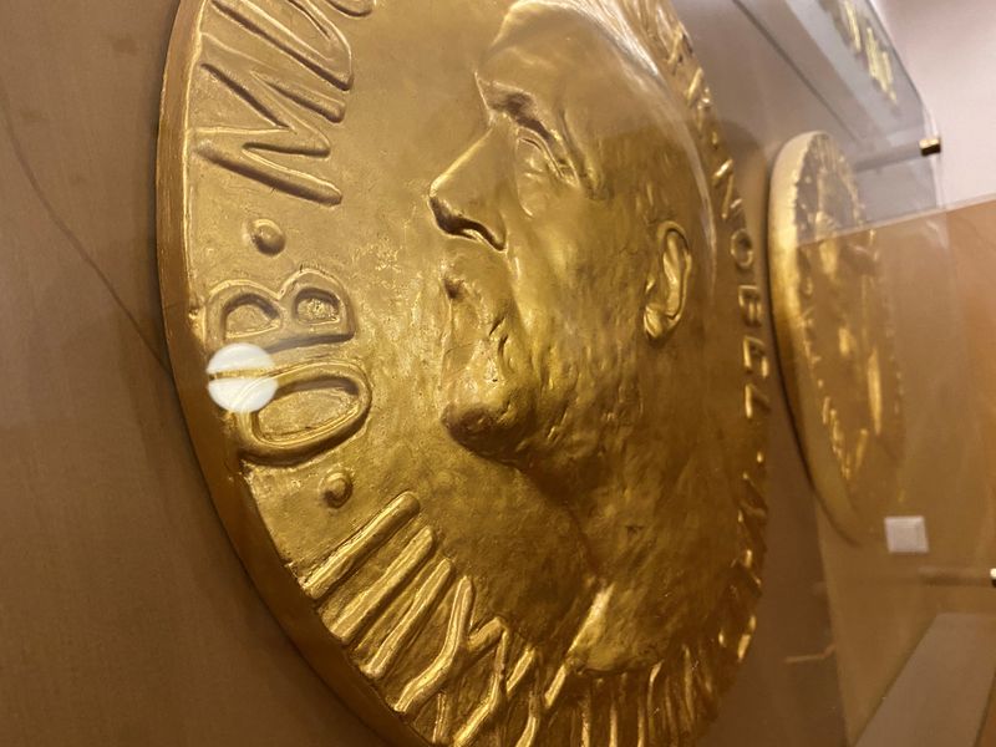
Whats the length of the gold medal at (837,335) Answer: roughly 0.58 m
